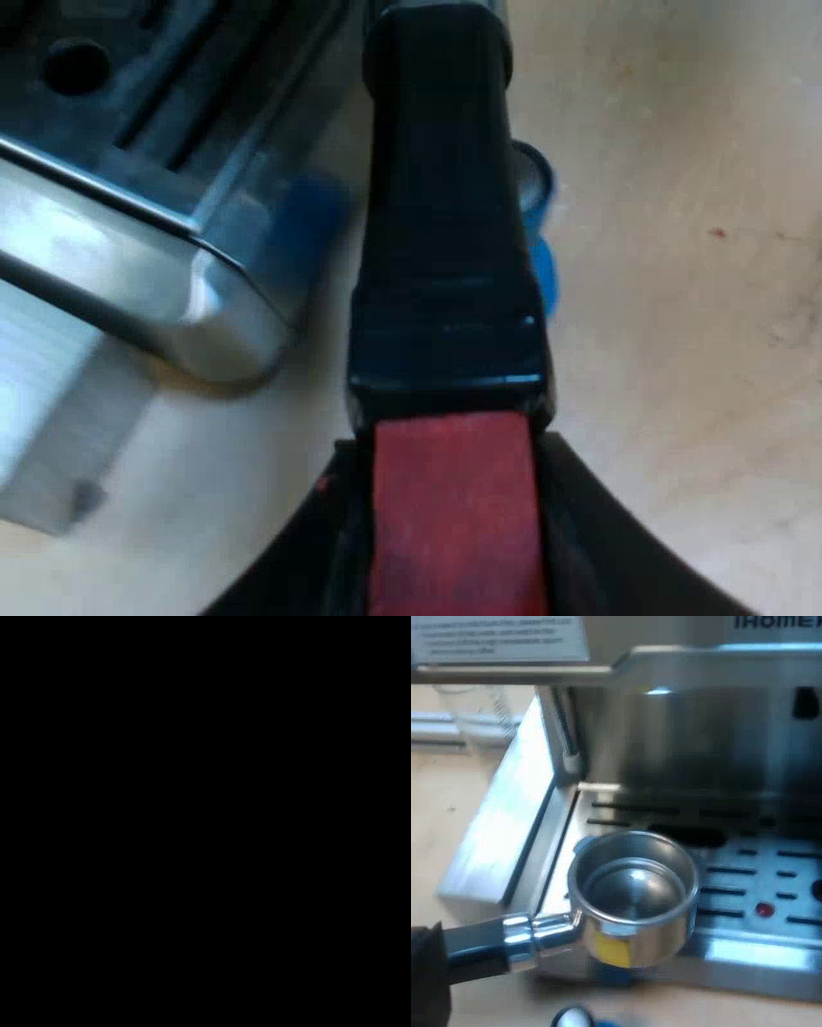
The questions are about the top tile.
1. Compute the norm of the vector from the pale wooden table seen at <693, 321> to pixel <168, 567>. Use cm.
18.3 centimetres
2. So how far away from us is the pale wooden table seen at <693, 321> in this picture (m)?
0.262 metres
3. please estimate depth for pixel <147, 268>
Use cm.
20.1 centimetres
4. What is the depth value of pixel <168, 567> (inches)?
8.9 inches
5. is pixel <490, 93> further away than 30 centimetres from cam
No
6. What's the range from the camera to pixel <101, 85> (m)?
0.218 metres
